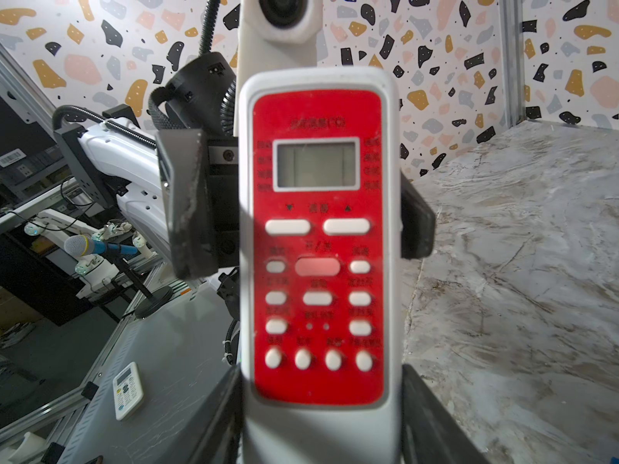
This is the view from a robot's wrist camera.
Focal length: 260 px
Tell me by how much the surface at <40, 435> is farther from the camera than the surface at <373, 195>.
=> Taking the surface at <373, 195> as the reference, the surface at <40, 435> is farther away by 51.7 centimetres.
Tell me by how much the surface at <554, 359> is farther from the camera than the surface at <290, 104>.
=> Taking the surface at <290, 104> as the reference, the surface at <554, 359> is farther away by 18.9 centimetres.
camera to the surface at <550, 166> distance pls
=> Along the camera's viewing axis, the surface at <550, 166> is 49.6 centimetres out.
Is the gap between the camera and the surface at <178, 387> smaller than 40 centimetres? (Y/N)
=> N.
